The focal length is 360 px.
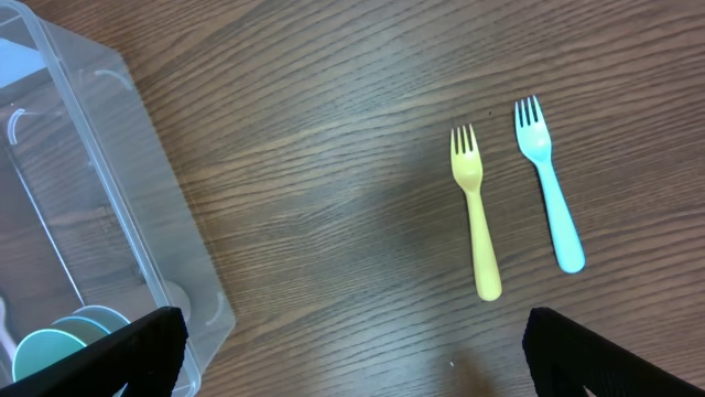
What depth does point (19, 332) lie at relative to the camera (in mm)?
398

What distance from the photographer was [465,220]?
324 millimetres

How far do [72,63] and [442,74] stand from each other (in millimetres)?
287

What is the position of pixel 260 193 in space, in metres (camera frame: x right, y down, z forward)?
(-0.085, -0.003, 0.343)

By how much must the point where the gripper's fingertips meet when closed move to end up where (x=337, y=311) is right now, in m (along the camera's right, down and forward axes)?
(-0.011, 0.078, 0.258)

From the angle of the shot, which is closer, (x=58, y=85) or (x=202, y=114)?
(x=58, y=85)

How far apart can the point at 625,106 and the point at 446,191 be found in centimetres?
16.0

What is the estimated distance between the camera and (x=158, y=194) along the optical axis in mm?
309

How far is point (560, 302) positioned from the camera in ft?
1.06

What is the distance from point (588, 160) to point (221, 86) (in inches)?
13.08

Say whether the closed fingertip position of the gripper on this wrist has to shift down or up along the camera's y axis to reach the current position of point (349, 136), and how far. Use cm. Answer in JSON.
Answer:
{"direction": "up", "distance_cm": 9.0}

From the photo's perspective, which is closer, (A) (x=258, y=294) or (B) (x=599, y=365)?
(B) (x=599, y=365)

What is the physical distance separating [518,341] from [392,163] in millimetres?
205

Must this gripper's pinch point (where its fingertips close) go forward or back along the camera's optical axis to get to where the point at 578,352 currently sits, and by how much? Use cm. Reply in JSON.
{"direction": "back", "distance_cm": 2.2}

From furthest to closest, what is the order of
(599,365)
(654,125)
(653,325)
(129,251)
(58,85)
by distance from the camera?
1. (129,251)
2. (653,325)
3. (654,125)
4. (58,85)
5. (599,365)

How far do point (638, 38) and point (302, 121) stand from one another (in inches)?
11.21

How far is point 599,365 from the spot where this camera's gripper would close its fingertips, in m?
0.06

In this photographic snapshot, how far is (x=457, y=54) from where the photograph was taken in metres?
0.30

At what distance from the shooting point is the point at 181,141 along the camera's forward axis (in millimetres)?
344

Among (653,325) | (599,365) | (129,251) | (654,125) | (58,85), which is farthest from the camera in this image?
(129,251)

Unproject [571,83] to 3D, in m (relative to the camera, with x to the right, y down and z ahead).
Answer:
(0.185, -0.095, 0.296)

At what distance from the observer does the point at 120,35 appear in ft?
1.10

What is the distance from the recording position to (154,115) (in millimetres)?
343

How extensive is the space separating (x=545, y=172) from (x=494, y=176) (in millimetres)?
41

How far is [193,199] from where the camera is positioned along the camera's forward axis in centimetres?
35.2

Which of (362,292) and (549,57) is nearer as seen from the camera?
(549,57)

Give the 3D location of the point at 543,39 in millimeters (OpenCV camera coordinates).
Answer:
(161, -131, 293)
